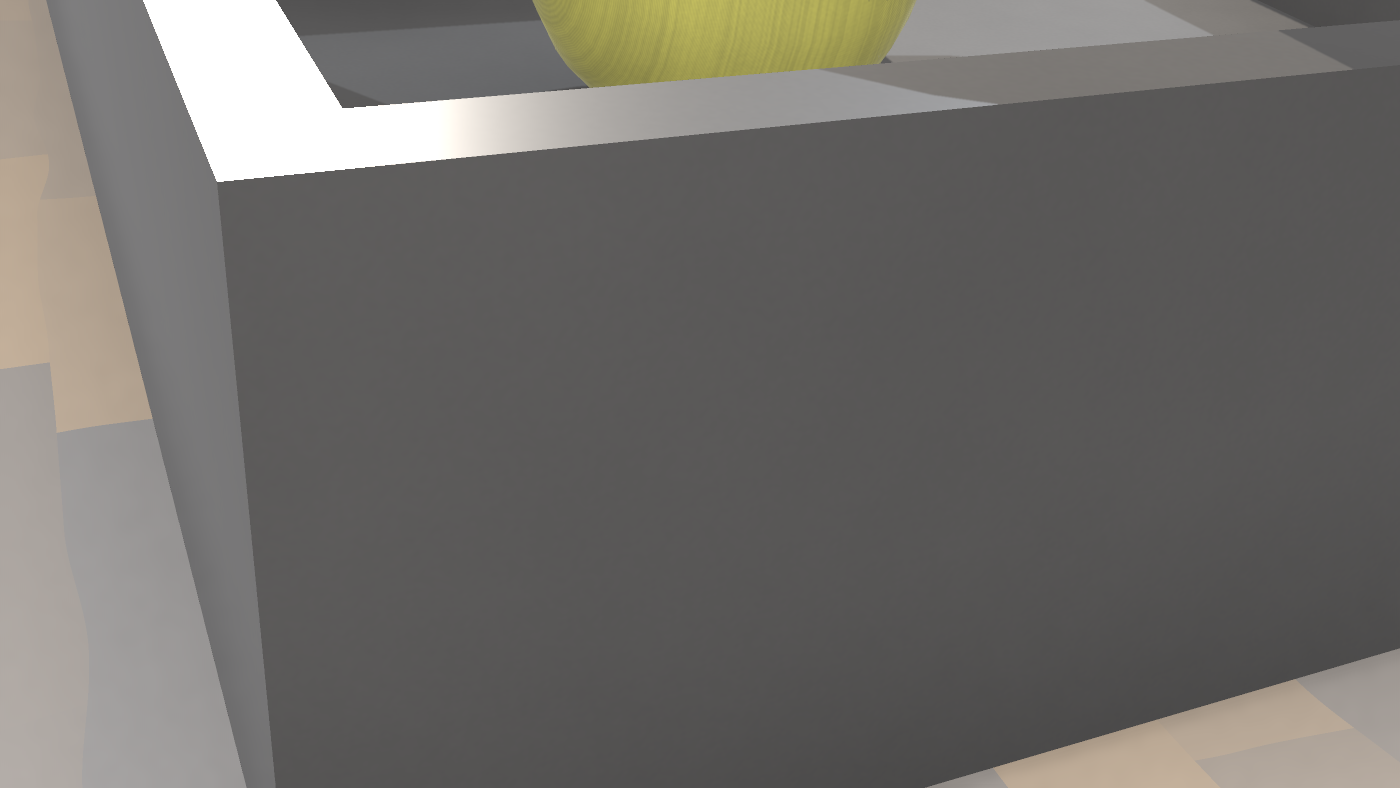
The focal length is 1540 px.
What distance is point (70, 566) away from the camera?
18.2 cm

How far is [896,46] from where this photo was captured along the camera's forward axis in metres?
0.348

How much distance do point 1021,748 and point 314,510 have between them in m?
0.086

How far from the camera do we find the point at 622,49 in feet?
0.853

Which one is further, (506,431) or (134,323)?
(134,323)

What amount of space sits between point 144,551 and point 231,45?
8.9 cm

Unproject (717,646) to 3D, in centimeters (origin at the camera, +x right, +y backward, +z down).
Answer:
(0.2, -13.5, 2.2)

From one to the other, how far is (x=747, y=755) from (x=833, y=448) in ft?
0.112

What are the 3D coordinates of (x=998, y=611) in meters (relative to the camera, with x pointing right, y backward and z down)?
(0.029, -0.148, 0.021)

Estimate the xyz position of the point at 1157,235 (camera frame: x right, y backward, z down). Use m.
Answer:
(0.039, -0.131, -0.013)

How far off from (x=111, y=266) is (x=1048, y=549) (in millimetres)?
164

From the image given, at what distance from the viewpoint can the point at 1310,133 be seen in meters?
0.132

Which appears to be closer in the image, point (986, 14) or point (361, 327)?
point (361, 327)

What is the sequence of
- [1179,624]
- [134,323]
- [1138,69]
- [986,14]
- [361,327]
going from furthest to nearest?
[986,14] > [134,323] > [1179,624] > [1138,69] > [361,327]

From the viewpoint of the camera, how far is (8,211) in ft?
0.846

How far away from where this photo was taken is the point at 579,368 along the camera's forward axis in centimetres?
11.3

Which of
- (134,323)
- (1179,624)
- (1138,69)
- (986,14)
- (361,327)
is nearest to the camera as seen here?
(361,327)

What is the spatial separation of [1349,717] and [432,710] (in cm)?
11.0

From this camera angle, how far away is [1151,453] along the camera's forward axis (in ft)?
0.478

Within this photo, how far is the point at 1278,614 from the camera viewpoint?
16.9cm

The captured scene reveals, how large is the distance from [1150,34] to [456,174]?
30.4 centimetres

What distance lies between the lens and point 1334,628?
17.5cm
